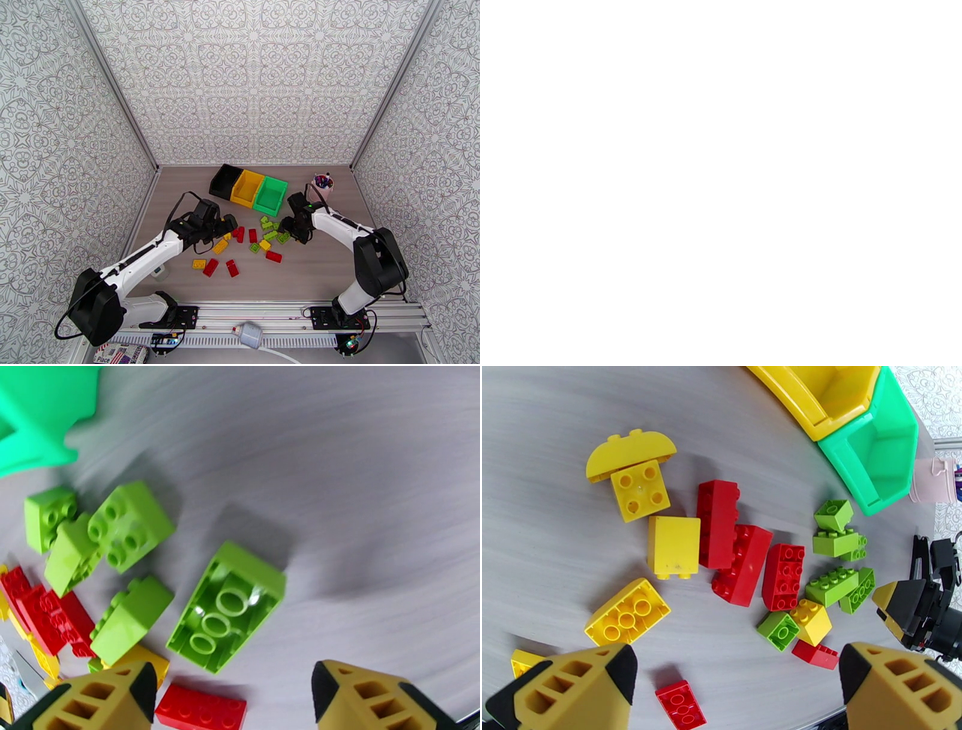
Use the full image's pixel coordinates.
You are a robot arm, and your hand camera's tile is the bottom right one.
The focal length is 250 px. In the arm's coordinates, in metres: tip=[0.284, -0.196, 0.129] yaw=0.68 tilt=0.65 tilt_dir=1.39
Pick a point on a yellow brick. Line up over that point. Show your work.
Yellow brick: pixel (627, 612)
Going straight down, the gripper lands at: (663, 601)
Error right in the image ≈ -0.028 m
Error up in the image ≈ -0.007 m
Image right, in the arm's axes = (cos(yaw), sin(yaw)) = (cos(0.68), sin(0.68)) = (0.778, 0.629)
Image up, in the arm's axes = (-sin(yaw), cos(yaw)) = (-0.629, 0.778)
Move = error right × image right + error up × image up = -0.028 × (0.778, 0.629) + (-0.007) × (-0.629, 0.778) = (-0.017, -0.023) m
New position = tip + move = (0.284, -0.196) + (-0.017, -0.023) = (0.267, -0.219) m
Distance to move = √((-0.017)² + (-0.023)²) = 0.029 m
Lined up already (within 0.02 m)? 0.029 ≥ 0.02, so no
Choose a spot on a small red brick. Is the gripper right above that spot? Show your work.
Small red brick: pixel (679, 704)
Going straight down, the gripper lands at: (663, 601)
Error right in the image ≈ 0.006 m
Error up in the image ≈ -0.106 m
Image right, in the arm's axes = (cos(yaw), sin(yaw)) = (cos(0.68), sin(0.68)) = (0.778, 0.629)
Image up, in the arm's axes = (-sin(yaw), cos(yaw)) = (-0.629, 0.778)
Move = error right × image right + error up × image up = 0.006 × (0.778, 0.629) + (-0.106) × (-0.629, 0.778) = (0.071, -0.079) m
New position = tip + move = (0.284, -0.196) + (0.071, -0.079) = (0.355, -0.275) m
Distance to move = √(0.071² + (-0.079)²) = 0.106 m
Lined up (within 0.02 m)? 0.106 ≥ 0.02, so no
